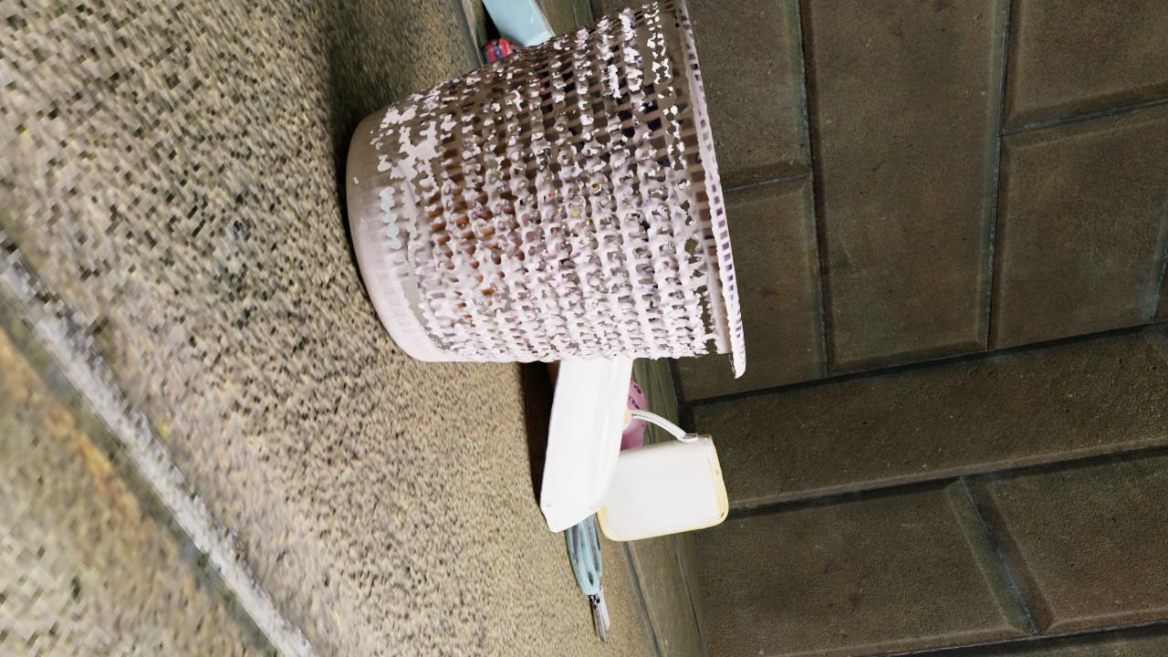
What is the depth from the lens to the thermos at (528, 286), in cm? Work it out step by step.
Edges: (531, 192), (531, 361)
Real size across the line of sight: about 15.1 cm
Size in the image = 361 - 192 = 169 px
Focal length: about 840 px
Distance = focal length * real size / size in the image = 840 * 15.1 / 169 = 75.1 cm
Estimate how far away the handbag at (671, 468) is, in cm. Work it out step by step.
Edges: (636, 409), (636, 540)
Real size across the line of sight: about 16.3 cm
Size in the image = 540 - 409 = 131 px
Distance = focal length * real size / size in the image = 840 * 16.3 / 131 = 104.5 cm
